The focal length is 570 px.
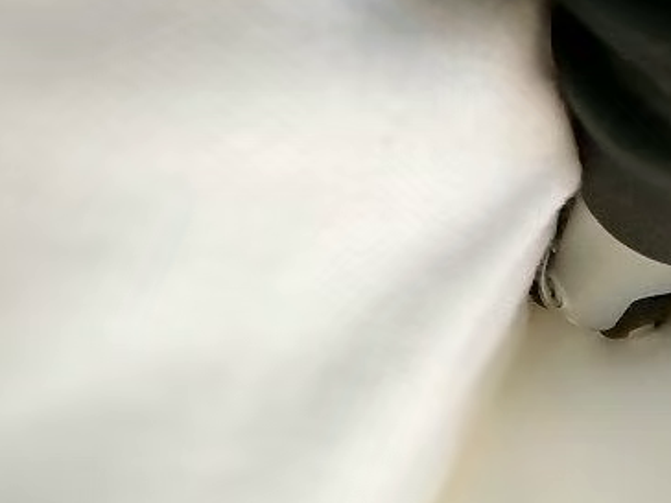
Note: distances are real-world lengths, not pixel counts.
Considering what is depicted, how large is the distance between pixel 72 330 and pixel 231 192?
2.4cm

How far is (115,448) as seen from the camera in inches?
3.20

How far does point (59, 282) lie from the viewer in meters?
0.075

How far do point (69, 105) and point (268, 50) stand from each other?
0.023 metres

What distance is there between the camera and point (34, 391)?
7.7 cm

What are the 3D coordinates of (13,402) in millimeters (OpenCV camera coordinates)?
(-36, 17, 76)

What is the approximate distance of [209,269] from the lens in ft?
0.258

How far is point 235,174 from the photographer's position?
0.246ft

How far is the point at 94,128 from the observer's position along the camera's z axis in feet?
0.236

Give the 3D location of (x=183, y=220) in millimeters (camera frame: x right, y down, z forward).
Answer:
(-18, -4, 76)

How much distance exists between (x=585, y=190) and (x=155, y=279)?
57mm

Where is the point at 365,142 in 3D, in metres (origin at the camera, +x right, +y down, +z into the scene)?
(0.004, -0.014, 0.074)

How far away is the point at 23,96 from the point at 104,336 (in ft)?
0.096

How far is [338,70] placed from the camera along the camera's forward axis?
72 millimetres

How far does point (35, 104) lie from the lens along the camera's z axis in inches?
2.83

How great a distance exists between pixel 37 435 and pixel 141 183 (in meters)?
0.032

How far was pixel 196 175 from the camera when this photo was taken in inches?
2.93
